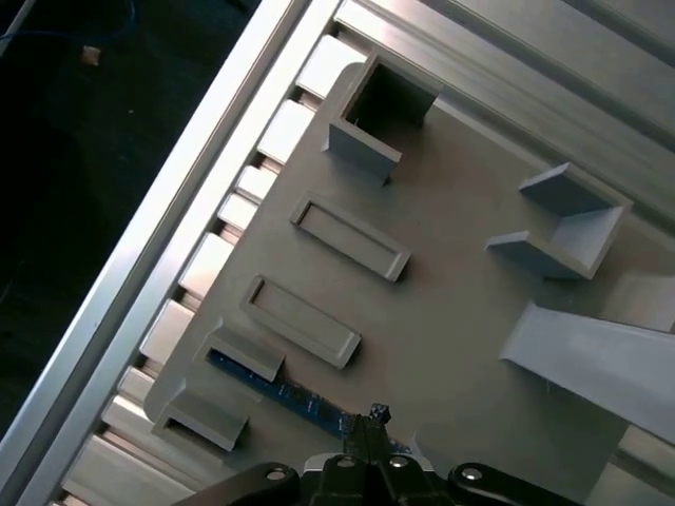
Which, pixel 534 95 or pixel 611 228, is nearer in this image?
pixel 611 228

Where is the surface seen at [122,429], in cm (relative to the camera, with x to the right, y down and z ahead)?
(-10.9, 8.7, 21.1)

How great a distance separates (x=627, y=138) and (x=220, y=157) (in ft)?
0.697

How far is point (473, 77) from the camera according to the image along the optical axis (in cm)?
21.6

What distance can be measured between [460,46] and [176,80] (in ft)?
3.237

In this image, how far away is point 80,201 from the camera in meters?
1.019

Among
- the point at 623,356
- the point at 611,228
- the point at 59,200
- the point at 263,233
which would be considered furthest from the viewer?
the point at 59,200

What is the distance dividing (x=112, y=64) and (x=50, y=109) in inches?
7.40

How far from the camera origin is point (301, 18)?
215mm

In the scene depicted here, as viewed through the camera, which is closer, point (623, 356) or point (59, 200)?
point (623, 356)

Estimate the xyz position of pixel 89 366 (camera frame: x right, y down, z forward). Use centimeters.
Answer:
(-12.7, 5.5, 21.2)

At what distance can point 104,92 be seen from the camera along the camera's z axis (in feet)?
3.359

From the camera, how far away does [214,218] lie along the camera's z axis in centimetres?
21.4

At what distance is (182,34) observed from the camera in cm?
102.8

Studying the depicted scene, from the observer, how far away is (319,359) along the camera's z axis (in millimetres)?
207

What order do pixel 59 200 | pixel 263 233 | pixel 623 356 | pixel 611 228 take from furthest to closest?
1. pixel 59 200
2. pixel 263 233
3. pixel 611 228
4. pixel 623 356

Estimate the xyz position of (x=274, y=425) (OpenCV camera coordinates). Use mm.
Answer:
(-30, 83, 207)

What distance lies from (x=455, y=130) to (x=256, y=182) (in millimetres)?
103

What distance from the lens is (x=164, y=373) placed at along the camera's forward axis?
0.206 meters

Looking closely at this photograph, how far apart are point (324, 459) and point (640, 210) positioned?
210mm

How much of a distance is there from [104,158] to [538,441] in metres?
1.106

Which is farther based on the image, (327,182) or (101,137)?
(101,137)

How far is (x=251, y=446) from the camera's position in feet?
0.678
